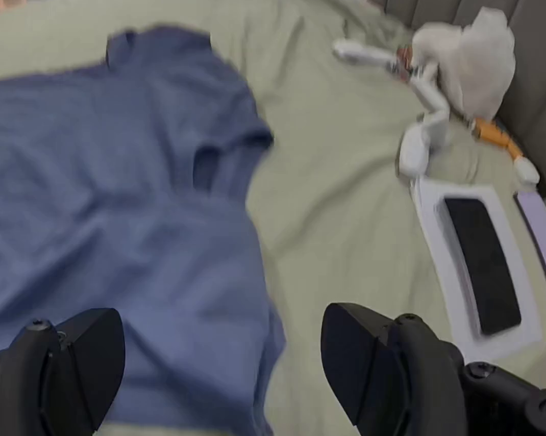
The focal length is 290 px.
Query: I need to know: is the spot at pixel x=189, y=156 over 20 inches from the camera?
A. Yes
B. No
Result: B
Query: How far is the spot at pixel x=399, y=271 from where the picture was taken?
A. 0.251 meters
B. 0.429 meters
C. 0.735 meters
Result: A
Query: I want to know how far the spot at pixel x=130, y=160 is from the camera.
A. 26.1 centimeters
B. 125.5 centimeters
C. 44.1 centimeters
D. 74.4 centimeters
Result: A
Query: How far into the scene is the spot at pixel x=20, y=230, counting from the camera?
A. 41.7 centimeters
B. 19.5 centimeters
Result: B
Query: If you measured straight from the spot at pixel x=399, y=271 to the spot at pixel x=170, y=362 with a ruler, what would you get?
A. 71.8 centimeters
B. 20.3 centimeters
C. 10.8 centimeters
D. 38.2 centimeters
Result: B
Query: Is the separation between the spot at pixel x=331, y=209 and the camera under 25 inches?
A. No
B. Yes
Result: B
